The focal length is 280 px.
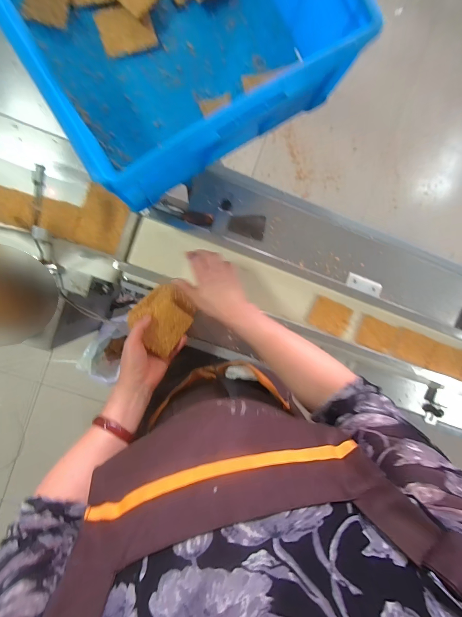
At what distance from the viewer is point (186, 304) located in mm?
539

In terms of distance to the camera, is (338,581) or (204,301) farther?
(204,301)

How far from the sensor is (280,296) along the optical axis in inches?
24.22

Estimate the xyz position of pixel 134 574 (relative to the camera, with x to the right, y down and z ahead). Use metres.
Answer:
(-0.061, 0.168, 0.176)

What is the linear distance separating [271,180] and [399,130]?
2.345ft

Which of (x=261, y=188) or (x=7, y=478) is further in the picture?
(x=7, y=478)

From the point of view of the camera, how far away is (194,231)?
1.911 feet

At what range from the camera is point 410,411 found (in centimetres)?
67.4

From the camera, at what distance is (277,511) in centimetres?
20.3

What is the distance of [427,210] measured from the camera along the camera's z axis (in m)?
1.390

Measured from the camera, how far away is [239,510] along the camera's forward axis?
203mm

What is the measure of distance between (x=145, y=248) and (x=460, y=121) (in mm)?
1968

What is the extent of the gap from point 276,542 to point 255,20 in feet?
2.347

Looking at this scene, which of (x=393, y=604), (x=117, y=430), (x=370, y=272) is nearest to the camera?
(x=393, y=604)

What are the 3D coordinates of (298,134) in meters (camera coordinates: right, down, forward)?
(0.310, -0.798, 1.278)

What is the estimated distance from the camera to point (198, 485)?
8.49 inches

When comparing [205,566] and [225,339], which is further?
[225,339]

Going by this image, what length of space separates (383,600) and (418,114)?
1.803 meters

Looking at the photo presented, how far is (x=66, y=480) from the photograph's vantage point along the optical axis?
0.350 metres

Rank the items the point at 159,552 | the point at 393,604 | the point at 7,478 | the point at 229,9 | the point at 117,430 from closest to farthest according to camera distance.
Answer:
the point at 393,604
the point at 159,552
the point at 117,430
the point at 229,9
the point at 7,478

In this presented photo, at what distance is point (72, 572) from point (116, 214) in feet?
1.800

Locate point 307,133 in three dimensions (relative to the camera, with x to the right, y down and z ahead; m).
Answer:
(0.354, -0.808, 1.284)

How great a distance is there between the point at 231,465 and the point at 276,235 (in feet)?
1.602
